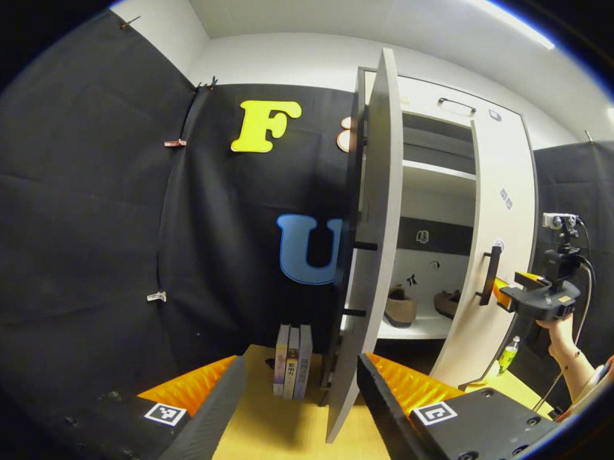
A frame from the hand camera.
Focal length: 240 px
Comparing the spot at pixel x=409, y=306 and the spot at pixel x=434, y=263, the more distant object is the spot at pixel x=434, y=263.
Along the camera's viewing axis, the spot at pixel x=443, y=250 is 0.747 meters out.
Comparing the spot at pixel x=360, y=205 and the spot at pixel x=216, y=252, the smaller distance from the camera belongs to the spot at pixel x=360, y=205.
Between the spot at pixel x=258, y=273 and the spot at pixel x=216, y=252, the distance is 0.204 meters.
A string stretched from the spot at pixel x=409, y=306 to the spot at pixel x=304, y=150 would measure 0.785 meters.
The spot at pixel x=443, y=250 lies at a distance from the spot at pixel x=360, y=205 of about 0.466 meters.
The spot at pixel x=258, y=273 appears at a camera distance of 0.965 meters.
